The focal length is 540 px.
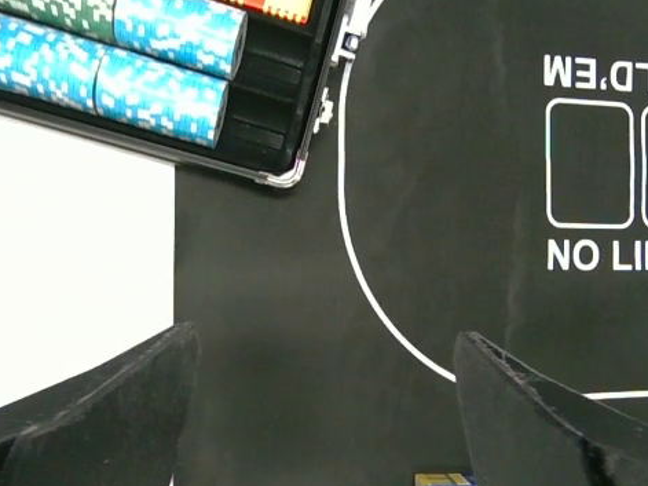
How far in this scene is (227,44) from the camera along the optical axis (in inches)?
12.42

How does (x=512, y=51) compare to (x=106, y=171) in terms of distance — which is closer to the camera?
(x=106, y=171)

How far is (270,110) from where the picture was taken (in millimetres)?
347

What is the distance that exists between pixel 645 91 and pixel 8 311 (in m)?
0.468

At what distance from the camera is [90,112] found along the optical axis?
319 millimetres

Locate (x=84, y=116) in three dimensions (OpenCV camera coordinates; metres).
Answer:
(-0.139, -0.073, 0.323)

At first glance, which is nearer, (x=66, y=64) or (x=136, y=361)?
(x=136, y=361)

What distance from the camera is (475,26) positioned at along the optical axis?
38.8cm

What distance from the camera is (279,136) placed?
0.350m

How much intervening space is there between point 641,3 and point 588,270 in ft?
0.677

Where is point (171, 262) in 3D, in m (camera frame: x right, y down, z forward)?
(-0.097, 0.013, 0.348)

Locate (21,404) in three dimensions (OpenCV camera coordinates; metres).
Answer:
(-0.051, 0.027, 0.091)

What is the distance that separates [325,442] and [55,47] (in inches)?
11.24

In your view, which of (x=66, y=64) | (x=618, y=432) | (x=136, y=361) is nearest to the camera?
(x=618, y=432)

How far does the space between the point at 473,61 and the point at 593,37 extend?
97 millimetres

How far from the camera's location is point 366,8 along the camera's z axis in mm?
372

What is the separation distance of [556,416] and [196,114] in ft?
0.885

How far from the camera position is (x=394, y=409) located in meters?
0.363

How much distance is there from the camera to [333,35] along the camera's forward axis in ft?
1.084

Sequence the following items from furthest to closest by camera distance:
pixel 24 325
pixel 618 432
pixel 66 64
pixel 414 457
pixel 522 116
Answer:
1. pixel 522 116
2. pixel 414 457
3. pixel 24 325
4. pixel 66 64
5. pixel 618 432

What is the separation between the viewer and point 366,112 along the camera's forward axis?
37.3 cm

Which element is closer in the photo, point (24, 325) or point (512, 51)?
point (24, 325)

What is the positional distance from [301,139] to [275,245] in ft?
0.241
